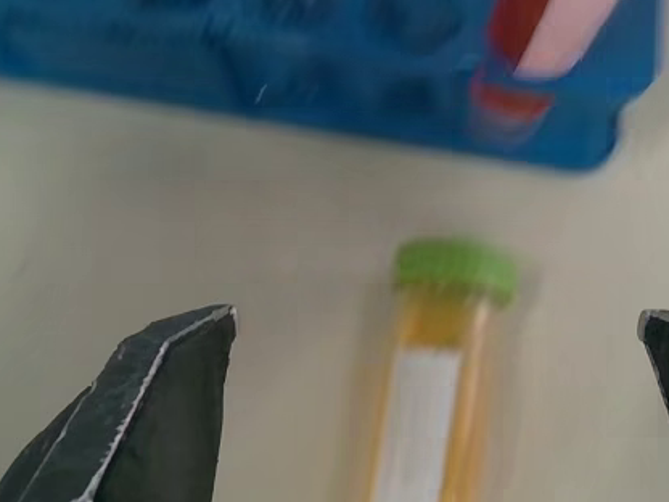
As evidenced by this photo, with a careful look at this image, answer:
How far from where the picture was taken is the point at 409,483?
0.170 m

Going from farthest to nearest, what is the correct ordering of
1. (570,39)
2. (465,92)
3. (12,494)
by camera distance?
(465,92)
(570,39)
(12,494)

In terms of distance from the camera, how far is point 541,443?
0.192 meters

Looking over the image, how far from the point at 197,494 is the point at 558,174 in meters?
0.185

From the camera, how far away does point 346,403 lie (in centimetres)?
20.1

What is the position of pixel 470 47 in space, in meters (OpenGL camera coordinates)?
(0.041, 0.061, -0.189)

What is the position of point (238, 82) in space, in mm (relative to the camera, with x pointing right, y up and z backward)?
(-32, 57, -219)

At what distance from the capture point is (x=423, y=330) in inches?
7.40

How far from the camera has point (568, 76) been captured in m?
0.178

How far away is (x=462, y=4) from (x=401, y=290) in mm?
91

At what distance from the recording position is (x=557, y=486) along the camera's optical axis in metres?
0.187

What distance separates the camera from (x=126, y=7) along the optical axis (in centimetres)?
20.0

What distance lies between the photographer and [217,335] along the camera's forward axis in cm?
9.2

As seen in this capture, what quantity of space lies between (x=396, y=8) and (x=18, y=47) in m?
0.129

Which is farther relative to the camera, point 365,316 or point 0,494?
point 365,316

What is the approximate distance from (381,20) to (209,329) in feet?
0.457

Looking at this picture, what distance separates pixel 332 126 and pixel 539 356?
0.107 metres

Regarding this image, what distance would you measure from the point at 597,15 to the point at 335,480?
149mm

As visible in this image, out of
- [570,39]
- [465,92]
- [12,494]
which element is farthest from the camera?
[465,92]

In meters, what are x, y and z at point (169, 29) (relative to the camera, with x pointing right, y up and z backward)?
(-0.050, 0.067, -0.198)

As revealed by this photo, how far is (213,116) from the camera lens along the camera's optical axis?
239mm

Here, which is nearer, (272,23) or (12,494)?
(12,494)
